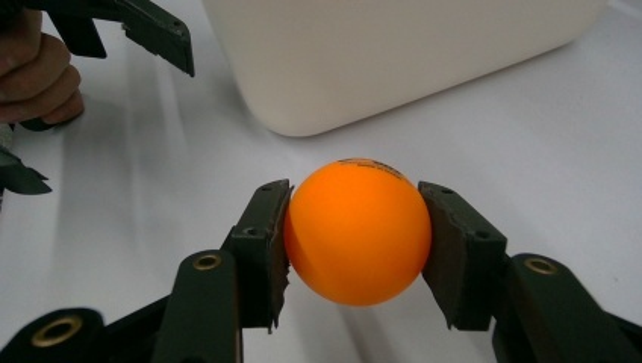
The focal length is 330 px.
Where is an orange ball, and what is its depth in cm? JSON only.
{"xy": [358, 235], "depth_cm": 6.5}
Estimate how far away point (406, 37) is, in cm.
16.2
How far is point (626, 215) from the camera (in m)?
0.155
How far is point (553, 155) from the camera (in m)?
0.179
